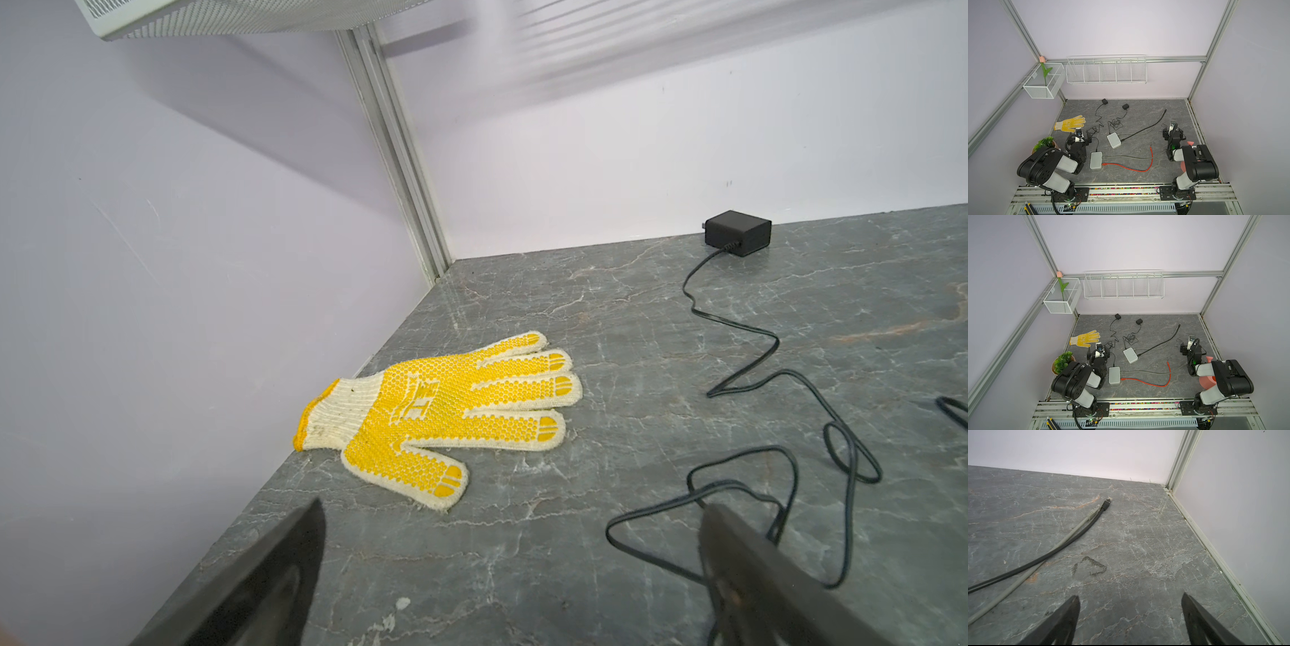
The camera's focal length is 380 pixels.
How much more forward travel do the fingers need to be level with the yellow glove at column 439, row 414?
Looks like 17.6 cm.
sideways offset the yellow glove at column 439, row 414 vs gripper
4.6 cm left, more or less.
